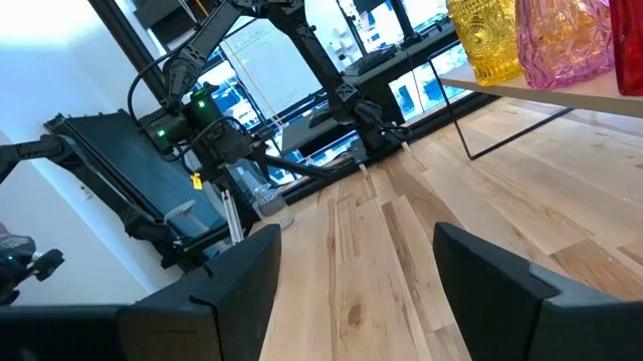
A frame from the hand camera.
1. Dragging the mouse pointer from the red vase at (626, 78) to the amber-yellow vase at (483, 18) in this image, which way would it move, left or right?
left
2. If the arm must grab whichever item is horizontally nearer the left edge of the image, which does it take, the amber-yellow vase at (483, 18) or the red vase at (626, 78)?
the amber-yellow vase
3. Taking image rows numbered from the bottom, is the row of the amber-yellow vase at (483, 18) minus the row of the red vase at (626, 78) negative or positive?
positive
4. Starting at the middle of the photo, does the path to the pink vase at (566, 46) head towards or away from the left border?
away from
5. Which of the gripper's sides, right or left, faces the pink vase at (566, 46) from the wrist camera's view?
right
